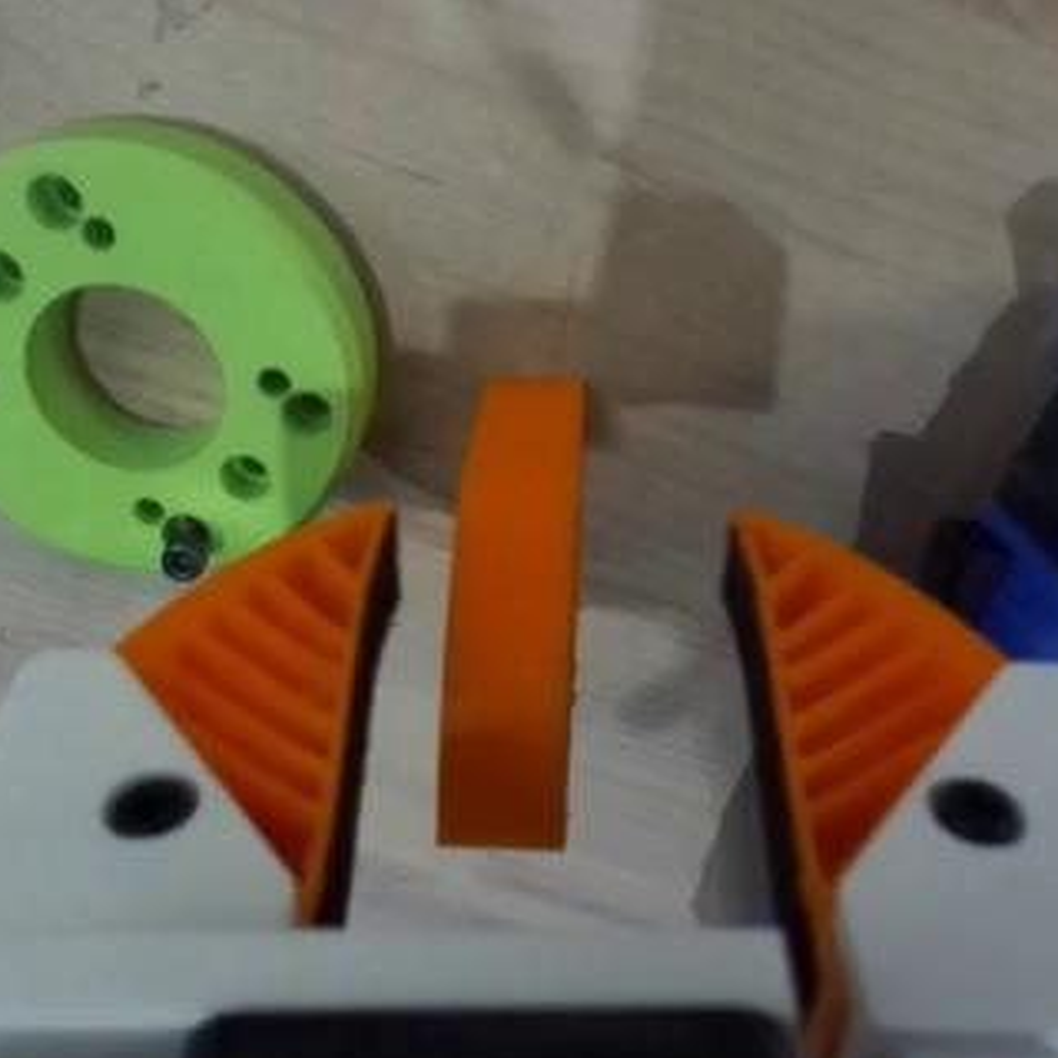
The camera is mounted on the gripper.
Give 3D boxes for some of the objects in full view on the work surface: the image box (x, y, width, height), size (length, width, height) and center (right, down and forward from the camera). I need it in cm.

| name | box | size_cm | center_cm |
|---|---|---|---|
| orange rectangular block | [438, 378, 149, 471] | [4.0, 1.9, 9.5] | [-0.1, 0.4, 21.0] |

